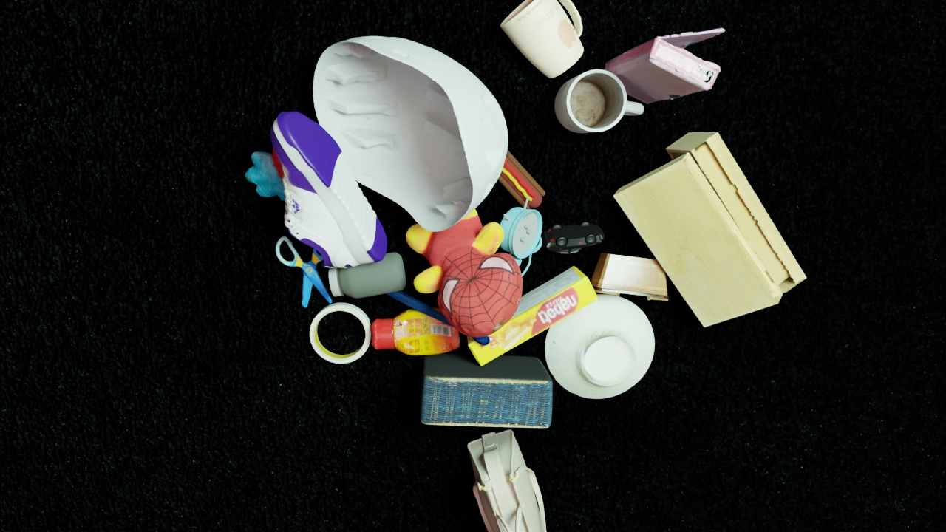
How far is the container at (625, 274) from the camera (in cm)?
103.9
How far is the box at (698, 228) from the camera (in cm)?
98.2
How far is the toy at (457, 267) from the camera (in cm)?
96.3
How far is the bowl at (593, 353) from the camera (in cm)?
105.4
